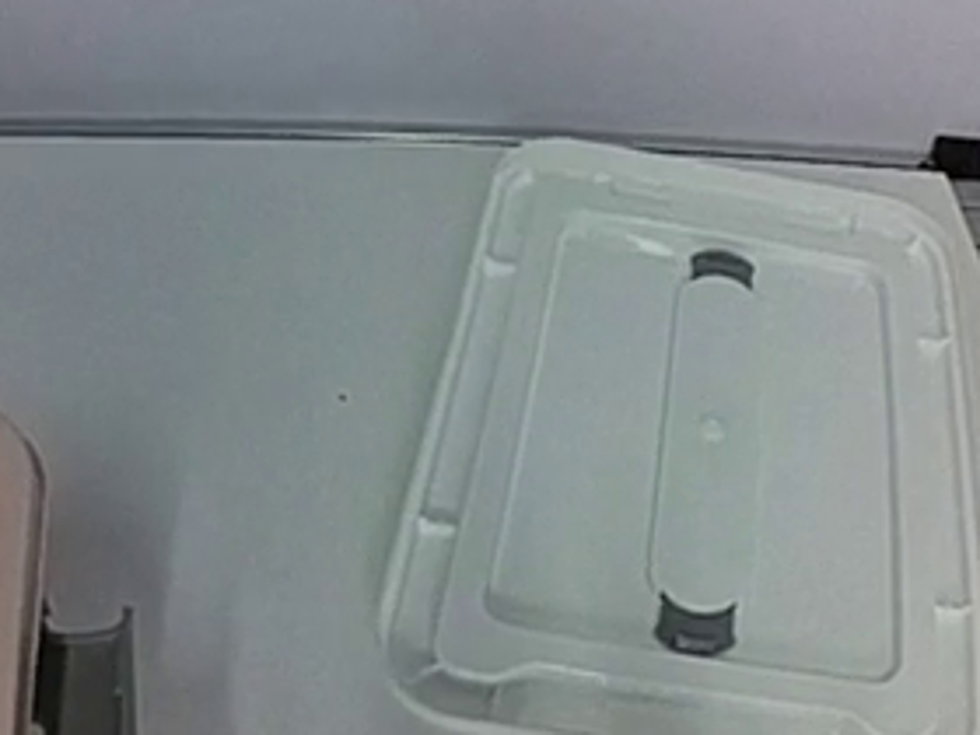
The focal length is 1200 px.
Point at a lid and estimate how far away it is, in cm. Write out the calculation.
Position in the image: (684, 544)
Edges: (432, 423), (975, 507)
Size in pixels = sqrt((975 - 432)**2 + (507 - 423)**2) = 549 px
True size ~ 21.8 cm
Depth = focal length * true size / size in pixels = 1200 * 21.8 / 549 = 47.7 cm
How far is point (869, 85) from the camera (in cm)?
59.9
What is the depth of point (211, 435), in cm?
46.1
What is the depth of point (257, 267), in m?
0.523
